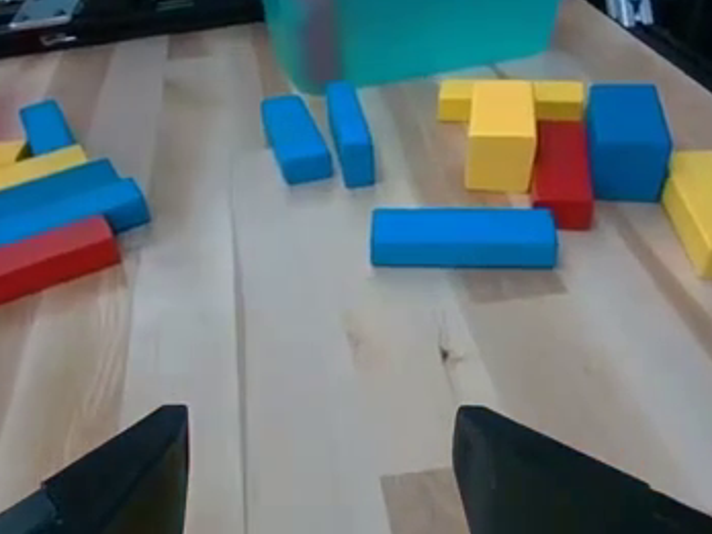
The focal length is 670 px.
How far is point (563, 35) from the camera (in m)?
0.445
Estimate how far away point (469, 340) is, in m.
0.249
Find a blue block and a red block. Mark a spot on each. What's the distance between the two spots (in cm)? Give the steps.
Blue block: pixel (449, 236), depth ≈ 27.5 cm
Red block: pixel (7, 273), depth ≈ 29.1 cm
Offset across the image ≈ 19.0 cm
Depth offset = 29.1 − 27.5 = 1.6 cm
Total distance = √(offset across the image² + depth offset²) = √(19.0² + 1.6²) = 19.1 cm
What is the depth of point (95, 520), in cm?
6.6
